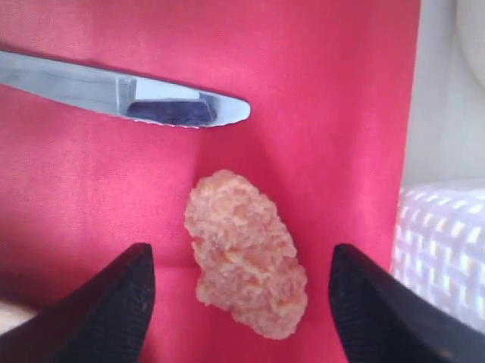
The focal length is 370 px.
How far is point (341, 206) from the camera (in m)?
0.156
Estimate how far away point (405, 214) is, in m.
0.146
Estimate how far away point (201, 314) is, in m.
0.158
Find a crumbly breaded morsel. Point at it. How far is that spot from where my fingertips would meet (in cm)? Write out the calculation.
Where the fingertips would meet: pixel (245, 271), depth ≈ 12.0 cm
Crumbly breaded morsel: pixel (243, 252), depth ≈ 13.5 cm
Ahead = object depth - fingertip depth = 13.5 - 12.0 = 1.5 cm
Right of the fingertips ≈ -0.1 cm
Down from the fingertips ≈ -0.2 cm
Distance = sqrt(ahead^2 + right^2 + down^2) = sqrt(1.5^2 + (-0.1)^2 + (-0.2)^2) = 1.5 cm
